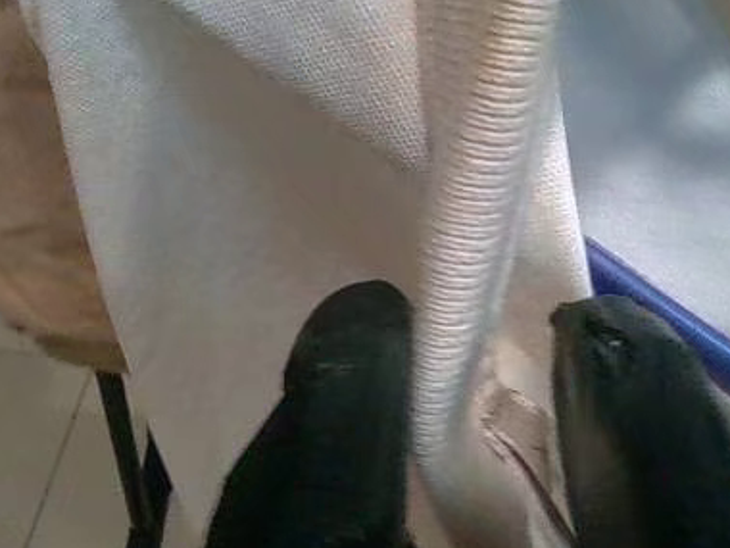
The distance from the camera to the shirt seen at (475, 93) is 79 mm.
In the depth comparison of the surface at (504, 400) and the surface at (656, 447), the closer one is the surface at (656, 447).
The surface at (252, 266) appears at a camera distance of 147 mm.
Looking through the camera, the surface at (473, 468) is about 94 mm away.
